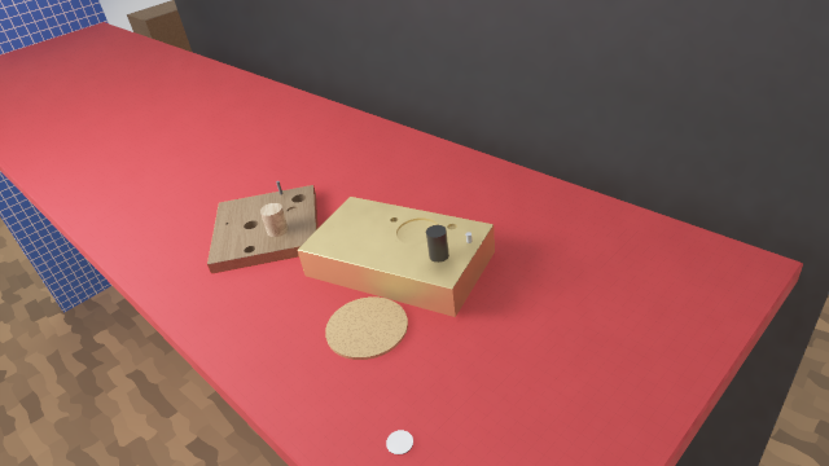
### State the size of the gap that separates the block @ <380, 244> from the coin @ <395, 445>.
Roughly 0.147 m.

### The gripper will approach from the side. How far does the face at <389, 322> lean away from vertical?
Roughly 90 degrees.

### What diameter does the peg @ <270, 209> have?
Roughly 0.028 m.

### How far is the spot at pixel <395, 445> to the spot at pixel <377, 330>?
Roughly 0.140 m.

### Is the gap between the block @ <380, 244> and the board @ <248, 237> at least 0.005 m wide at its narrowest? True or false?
True.

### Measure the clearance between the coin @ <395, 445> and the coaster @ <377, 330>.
Roughly 0.092 m.

